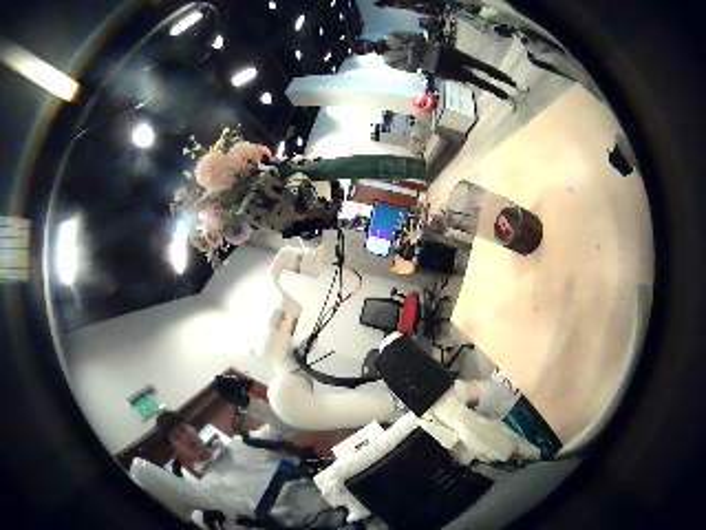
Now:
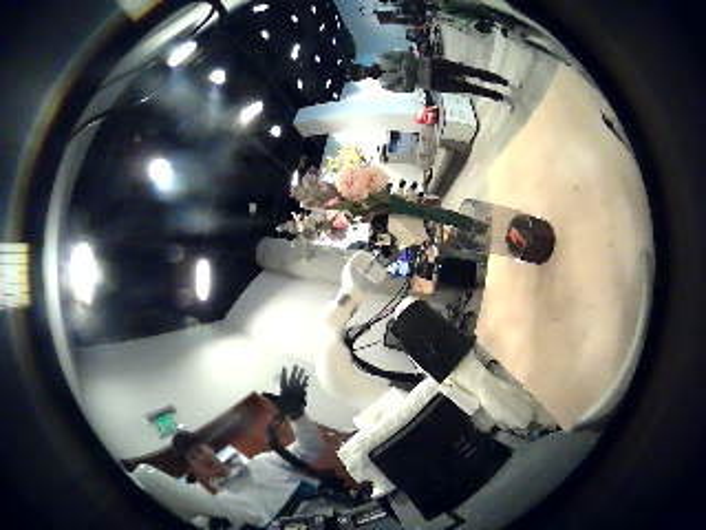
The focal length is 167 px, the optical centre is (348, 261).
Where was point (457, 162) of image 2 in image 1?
[450, 150]
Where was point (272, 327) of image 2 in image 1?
[251, 302]
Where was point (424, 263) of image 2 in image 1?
[405, 245]
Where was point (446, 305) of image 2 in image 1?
[424, 289]
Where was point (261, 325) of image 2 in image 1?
[239, 299]
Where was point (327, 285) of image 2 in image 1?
hidden
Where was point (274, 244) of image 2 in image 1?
hidden
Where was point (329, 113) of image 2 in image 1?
[325, 86]
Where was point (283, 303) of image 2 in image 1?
[262, 277]
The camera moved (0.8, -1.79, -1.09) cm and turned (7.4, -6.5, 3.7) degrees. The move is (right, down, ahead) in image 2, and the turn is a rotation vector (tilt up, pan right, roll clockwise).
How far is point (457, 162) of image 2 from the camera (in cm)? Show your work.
Match in image 1: (450, 150)
Lens distortion: too large to triangulate
Depth by eye ≈ 236.5 cm
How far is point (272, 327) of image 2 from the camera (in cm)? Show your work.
Match in image 1: (251, 302)
Lens distortion: too large to triangulate
Depth by eye ≈ 213.2 cm
